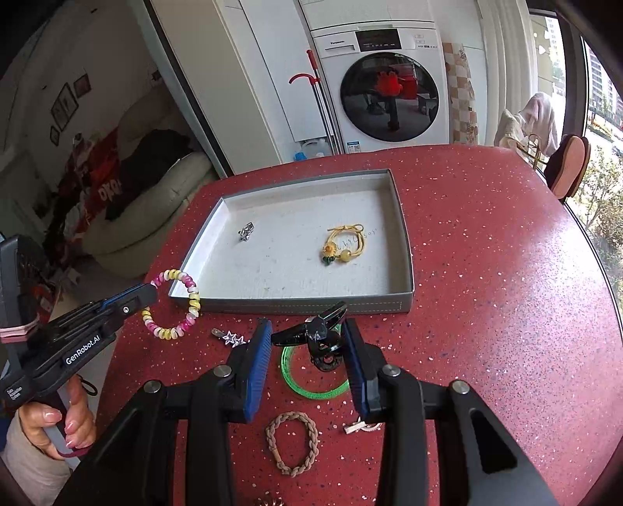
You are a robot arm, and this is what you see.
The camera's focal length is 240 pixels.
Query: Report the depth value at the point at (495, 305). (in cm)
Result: 18.3
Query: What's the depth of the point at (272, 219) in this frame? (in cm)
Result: 36.1
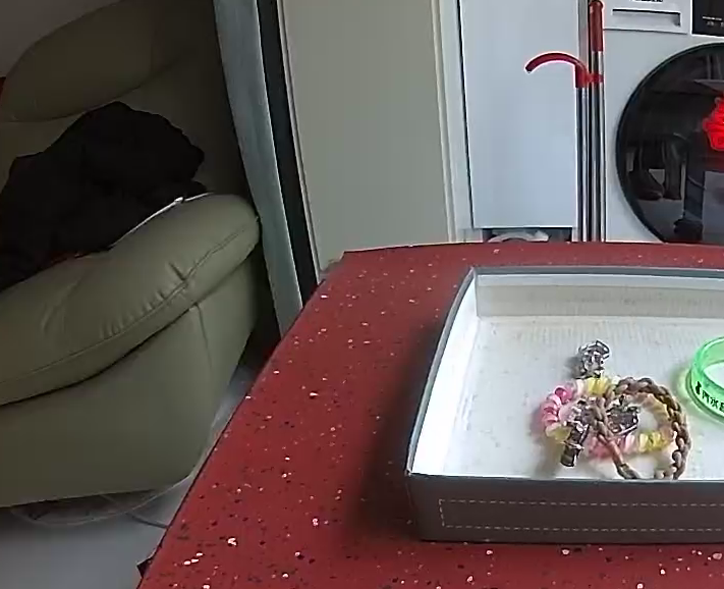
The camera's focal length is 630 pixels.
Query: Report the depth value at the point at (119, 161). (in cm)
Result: 118.5
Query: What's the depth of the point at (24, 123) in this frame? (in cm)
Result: 143.4
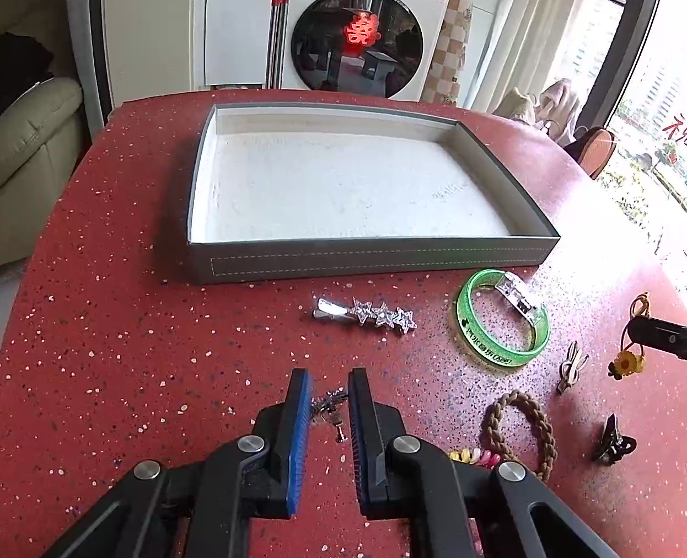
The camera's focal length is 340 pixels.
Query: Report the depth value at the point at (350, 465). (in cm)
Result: 14.9
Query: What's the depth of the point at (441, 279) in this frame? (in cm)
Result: 23.9
